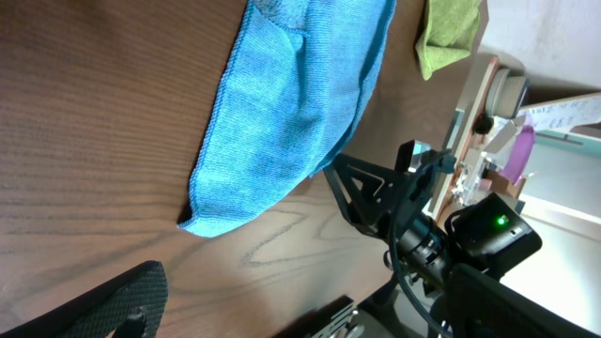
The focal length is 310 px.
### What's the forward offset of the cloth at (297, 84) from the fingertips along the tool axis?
roughly 216 mm

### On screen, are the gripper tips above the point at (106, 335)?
yes

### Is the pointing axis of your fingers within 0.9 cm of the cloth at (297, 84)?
no

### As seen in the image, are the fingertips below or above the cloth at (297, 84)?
below

